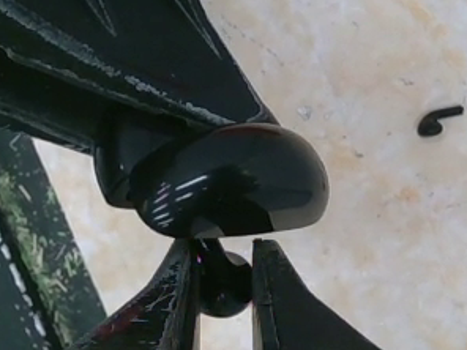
How far from the camera would you say the earbud located at (239, 180) is? Roughly is fine. Say it as you would aloud.
Twelve centimetres

From this photo, how wide is the earbud located at (239, 180)? Roughly is fine. Say it as you would aloud.
Two centimetres

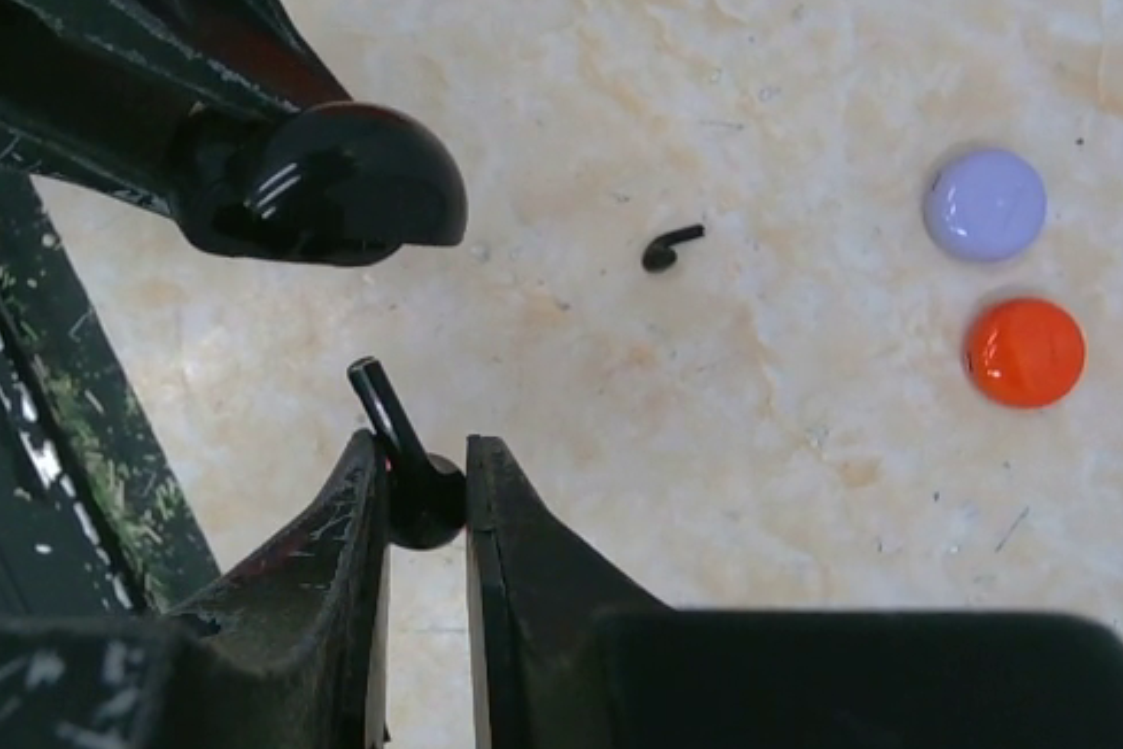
How far from the camera would you say the orange disc located at (1023, 345) is? Roughly is fine. Say it as you would aloud.
Thirty-nine centimetres

From this photo, how wide is the orange disc located at (1023, 345)? Roughly is fine. Say it as you would aloud.
Five centimetres

